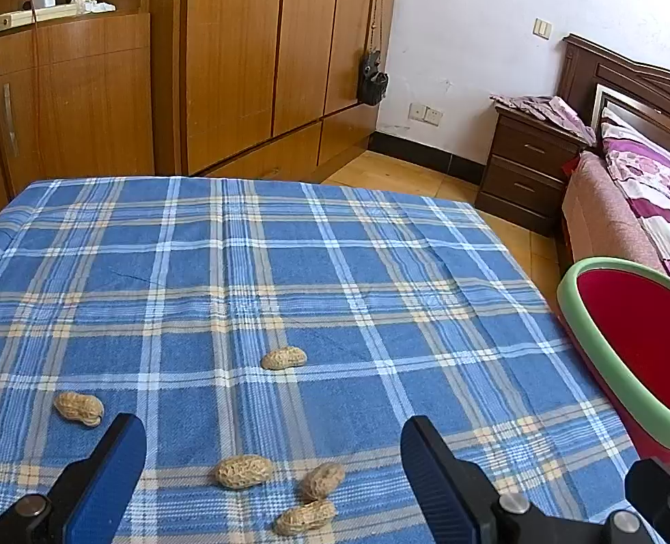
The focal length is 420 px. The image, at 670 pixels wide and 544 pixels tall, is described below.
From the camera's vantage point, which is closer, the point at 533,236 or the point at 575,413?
the point at 575,413

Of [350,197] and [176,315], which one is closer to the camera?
[176,315]

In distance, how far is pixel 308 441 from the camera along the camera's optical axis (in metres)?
0.216

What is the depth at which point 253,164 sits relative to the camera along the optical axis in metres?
1.196

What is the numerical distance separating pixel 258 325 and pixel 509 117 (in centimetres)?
177.9

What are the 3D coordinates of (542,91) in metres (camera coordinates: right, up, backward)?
(1.090, 0.935, -1.837)

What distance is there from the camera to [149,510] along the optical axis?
0.164 meters

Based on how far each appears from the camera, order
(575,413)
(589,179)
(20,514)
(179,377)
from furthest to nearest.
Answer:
(589,179), (575,413), (179,377), (20,514)

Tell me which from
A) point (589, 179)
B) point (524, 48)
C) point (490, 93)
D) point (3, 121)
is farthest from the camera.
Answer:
point (490, 93)

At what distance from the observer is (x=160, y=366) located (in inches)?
9.41

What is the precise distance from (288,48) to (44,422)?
1.211m

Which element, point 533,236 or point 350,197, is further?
point 533,236

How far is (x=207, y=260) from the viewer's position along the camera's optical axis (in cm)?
33.6

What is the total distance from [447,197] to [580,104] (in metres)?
0.902

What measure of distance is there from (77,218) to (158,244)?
0.107m

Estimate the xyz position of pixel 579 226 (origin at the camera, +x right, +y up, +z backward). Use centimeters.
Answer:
(91.7, 18.6, -137.4)

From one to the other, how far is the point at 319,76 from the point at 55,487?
5.024ft

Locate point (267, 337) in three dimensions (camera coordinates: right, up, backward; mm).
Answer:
(-45, -44, -276)

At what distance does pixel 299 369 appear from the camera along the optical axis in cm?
25.8

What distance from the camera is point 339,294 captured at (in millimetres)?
328

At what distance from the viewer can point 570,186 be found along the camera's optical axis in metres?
1.604

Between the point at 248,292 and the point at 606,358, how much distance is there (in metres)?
0.292

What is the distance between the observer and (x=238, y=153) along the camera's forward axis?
1.126 m
